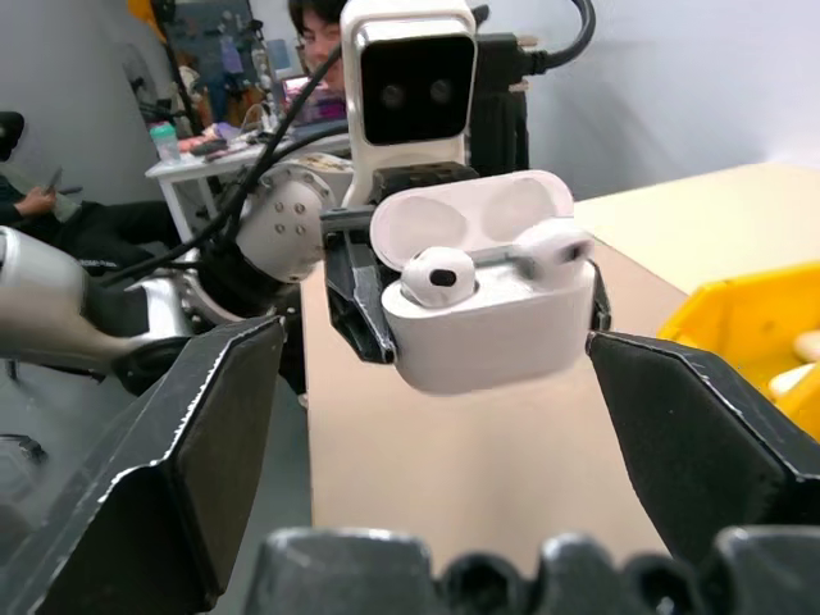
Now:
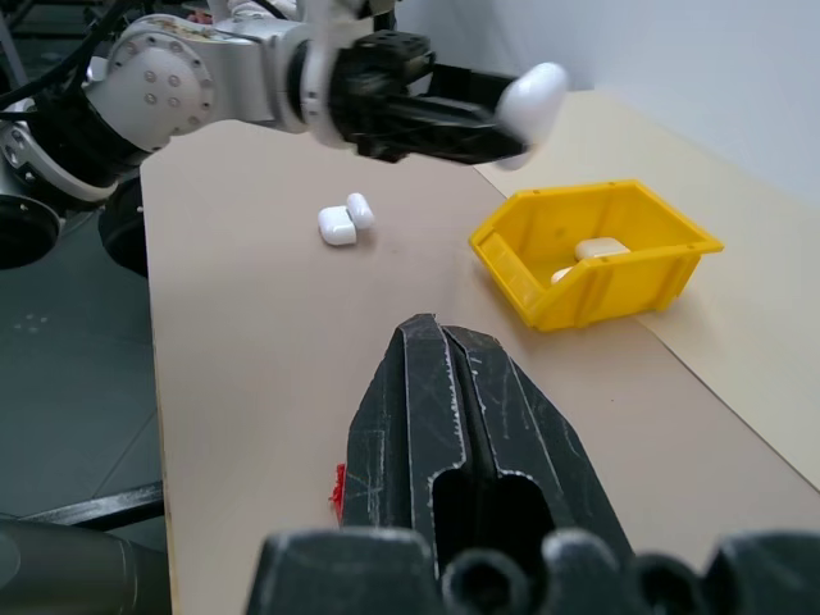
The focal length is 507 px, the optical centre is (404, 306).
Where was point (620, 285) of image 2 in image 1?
out of view
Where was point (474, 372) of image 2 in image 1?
on the gripper
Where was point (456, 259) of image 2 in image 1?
hidden
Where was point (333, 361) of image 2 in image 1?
[506, 504]
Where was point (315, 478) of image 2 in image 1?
out of view
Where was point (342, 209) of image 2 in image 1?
hidden
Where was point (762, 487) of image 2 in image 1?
out of view
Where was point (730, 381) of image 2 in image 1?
out of view
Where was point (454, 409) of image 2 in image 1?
on the gripper
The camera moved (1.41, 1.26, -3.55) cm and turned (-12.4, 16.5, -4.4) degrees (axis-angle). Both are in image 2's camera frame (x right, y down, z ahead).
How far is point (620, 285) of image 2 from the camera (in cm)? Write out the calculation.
Match in image 1: out of view, so can't triangulate
Depth ≈ 41.1 cm
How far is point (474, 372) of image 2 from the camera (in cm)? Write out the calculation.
Match in image 1: it moves with the camera, so can't triangulate
Depth ≈ 7.2 cm
